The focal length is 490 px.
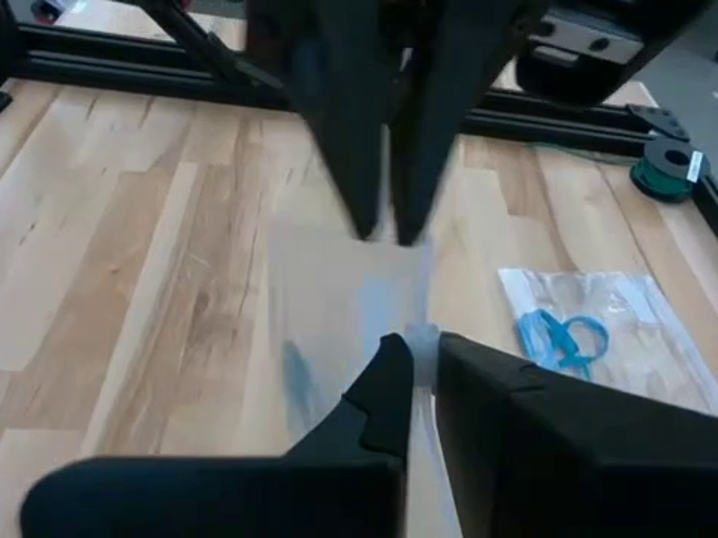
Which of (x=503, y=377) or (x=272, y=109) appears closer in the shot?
(x=503, y=377)

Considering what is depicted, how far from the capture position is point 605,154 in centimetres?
54.7

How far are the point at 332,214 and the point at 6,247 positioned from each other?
0.245 metres

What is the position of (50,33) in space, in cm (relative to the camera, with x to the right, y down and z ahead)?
(-31.1, -23.7, 48.9)

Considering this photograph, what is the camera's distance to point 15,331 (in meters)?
0.313

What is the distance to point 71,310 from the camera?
1.077ft

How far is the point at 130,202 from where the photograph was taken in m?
0.396

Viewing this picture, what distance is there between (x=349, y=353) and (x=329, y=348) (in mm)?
14

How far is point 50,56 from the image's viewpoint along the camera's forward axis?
1.573 feet

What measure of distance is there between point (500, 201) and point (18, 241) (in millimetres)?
406

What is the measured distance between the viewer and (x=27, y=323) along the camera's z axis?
31.8 centimetres

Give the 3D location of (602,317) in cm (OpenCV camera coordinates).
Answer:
(20.1, 4.0, 39.4)

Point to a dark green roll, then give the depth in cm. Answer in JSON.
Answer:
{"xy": [663, 168], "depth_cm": 49.3}

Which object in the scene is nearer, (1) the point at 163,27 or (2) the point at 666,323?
(2) the point at 666,323

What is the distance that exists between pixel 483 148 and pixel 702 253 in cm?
23.8

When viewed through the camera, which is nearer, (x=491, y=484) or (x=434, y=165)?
(x=491, y=484)

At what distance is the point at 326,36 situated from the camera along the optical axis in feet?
0.357

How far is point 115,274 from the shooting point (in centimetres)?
35.1
